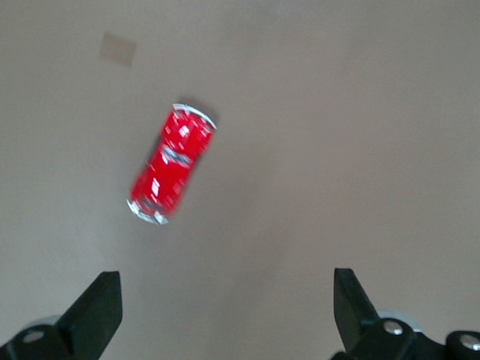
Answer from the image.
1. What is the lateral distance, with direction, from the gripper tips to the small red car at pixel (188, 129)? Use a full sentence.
The left/right displacement of the small red car relative to the tool tip is 4.8 cm left.
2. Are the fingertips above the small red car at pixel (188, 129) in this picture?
No.
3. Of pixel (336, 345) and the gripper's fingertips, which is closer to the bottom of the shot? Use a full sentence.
Pixel (336, 345) is closer to the bottom edge than the gripper's fingertips.
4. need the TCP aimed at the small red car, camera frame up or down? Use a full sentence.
Judging by the wrist camera, the tool tip reaches alignment with the small red car by moving up.
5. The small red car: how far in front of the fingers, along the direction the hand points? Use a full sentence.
Only counting the approach direction, the small red car is forward of the fingertip plane by 17.2 cm.
